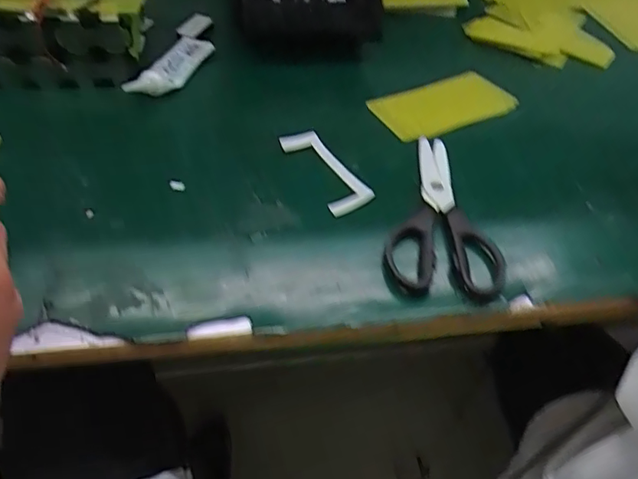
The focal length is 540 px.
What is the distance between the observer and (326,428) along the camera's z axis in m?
0.925

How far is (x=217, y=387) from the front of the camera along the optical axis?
34.84 inches

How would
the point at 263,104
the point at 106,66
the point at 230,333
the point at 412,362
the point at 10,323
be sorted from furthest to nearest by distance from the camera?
the point at 412,362, the point at 263,104, the point at 106,66, the point at 230,333, the point at 10,323

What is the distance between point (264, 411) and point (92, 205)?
0.613 metres

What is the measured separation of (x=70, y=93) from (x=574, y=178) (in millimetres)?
488

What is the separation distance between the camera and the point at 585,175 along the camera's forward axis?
0.531 m

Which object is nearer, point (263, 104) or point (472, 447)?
point (263, 104)

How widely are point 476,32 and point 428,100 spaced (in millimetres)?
198

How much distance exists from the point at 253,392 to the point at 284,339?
1.926 ft

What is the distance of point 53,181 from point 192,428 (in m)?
0.615

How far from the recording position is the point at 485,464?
89.7 cm

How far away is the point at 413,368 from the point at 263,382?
247mm

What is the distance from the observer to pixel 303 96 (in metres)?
0.697

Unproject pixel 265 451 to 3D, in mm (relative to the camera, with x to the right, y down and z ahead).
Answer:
(-94, 371, 939)

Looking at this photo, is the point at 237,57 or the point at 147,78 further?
the point at 237,57

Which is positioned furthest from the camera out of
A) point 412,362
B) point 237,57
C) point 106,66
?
point 412,362

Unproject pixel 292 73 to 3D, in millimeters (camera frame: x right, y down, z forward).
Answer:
(-31, -195, 629)

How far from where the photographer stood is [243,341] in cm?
35.3

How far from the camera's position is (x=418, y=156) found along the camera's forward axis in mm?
494

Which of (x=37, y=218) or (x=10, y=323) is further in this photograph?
(x=37, y=218)

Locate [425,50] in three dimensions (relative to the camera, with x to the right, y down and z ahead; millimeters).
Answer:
(144, -256, 726)

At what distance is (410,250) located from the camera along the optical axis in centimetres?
41.6

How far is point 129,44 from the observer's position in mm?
470
